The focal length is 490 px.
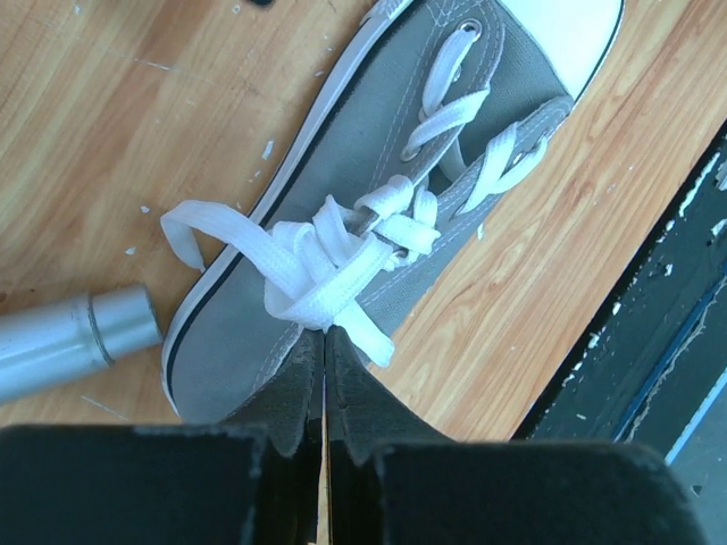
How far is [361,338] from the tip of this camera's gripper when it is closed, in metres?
0.012

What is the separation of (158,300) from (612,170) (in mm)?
244

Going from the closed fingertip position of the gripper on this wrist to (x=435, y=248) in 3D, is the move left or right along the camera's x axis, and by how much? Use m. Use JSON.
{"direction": "right", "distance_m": 0.038}

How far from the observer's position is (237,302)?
17.9cm

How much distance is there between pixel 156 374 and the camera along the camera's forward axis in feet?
0.687

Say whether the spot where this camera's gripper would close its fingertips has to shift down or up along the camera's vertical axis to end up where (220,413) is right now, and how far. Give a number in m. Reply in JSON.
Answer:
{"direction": "down", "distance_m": 0.031}

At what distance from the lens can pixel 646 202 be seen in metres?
0.291

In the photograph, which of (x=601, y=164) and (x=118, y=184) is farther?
(x=601, y=164)

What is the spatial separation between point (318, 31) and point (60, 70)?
3.92 inches

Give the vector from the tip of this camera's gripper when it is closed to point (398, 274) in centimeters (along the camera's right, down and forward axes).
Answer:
(2.3, -1.8, 2.4)

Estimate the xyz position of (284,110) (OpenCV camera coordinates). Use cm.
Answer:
(-3.3, -6.7, 20.4)

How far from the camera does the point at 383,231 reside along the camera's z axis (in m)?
0.156

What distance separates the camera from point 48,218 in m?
0.180

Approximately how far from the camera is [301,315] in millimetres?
130

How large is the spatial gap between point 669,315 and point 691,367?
46 millimetres

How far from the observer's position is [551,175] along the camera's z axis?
26.2cm

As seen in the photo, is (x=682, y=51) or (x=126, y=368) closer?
(x=126, y=368)

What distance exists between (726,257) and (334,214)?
0.299 metres

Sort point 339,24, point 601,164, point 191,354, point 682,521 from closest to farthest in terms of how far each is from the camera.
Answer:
point 682,521 < point 191,354 < point 339,24 < point 601,164

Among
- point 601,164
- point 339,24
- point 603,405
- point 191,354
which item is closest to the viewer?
point 191,354

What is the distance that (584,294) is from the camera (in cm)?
29.1

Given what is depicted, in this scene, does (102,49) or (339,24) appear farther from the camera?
(339,24)

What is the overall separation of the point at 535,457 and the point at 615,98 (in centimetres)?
27.9

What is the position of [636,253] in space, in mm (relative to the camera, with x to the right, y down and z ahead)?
(160, -11, 300)

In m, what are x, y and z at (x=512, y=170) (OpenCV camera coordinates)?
(0.055, -0.037, 0.185)

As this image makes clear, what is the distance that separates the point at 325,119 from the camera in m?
0.186

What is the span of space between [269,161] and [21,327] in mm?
114
